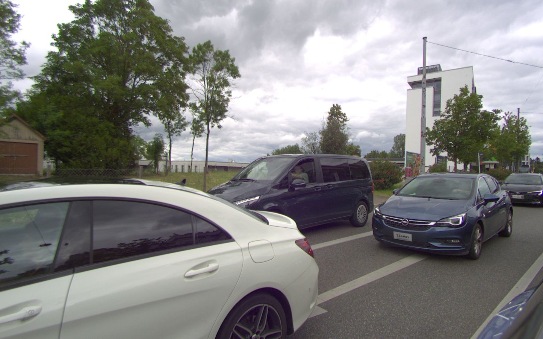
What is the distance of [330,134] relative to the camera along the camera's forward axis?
5815cm

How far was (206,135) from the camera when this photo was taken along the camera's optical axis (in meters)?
32.9

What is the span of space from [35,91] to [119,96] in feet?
17.0

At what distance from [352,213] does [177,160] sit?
6434cm

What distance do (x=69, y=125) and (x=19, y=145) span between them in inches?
119

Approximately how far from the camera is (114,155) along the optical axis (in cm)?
2209

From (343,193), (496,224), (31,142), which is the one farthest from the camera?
(31,142)

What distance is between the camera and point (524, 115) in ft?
143

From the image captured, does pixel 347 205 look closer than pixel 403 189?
No

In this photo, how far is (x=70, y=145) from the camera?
20330 millimetres

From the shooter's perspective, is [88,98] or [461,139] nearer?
[88,98]

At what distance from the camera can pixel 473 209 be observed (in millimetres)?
5095

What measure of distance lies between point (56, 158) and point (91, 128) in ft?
9.83

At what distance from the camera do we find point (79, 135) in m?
20.2

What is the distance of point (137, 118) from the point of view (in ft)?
78.6

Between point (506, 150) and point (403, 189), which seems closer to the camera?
point (403, 189)

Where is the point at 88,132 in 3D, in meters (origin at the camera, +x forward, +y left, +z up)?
(21.40, 13.28, 2.60)

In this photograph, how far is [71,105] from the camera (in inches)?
818

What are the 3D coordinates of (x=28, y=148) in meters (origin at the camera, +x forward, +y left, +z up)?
(19.08, 15.78, 1.29)

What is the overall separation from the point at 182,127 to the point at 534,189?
114 feet

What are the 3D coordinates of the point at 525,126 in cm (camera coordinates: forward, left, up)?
(4305, -3637, 591)

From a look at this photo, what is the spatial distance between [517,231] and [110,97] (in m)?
25.6

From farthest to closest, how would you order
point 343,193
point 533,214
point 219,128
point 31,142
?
point 219,128 > point 31,142 > point 533,214 > point 343,193
